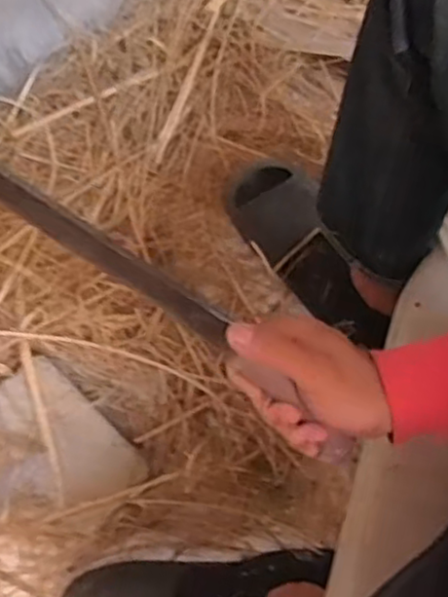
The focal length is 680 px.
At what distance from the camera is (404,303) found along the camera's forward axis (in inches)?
26.02

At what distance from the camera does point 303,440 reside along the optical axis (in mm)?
466

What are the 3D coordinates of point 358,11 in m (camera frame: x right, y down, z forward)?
(0.194, -0.413, 0.944)

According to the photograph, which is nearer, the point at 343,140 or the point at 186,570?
the point at 343,140

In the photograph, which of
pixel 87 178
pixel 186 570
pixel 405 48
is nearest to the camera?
pixel 405 48

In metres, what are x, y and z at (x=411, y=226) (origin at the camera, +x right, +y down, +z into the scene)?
(0.183, -0.070, 0.647)

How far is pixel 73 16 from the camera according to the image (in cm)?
94.2

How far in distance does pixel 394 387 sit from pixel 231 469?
0.417 metres

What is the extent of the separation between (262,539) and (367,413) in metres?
0.468

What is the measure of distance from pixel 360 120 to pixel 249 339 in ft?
0.807

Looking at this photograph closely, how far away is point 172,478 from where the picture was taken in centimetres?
82.4

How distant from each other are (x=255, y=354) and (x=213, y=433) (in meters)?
0.442

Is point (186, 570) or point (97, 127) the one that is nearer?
point (186, 570)

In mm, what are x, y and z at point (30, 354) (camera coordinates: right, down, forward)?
(-238, 68, 850)

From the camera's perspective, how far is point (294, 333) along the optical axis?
0.447 metres

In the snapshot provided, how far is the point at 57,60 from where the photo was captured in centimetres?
94.4

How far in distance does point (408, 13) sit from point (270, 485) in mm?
568

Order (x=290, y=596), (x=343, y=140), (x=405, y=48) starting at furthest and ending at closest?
(x=290, y=596)
(x=343, y=140)
(x=405, y=48)

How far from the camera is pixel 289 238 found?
835 mm

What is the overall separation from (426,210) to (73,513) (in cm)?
53.0

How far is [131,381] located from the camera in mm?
884

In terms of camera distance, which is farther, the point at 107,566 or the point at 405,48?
the point at 107,566

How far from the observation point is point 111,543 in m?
0.844
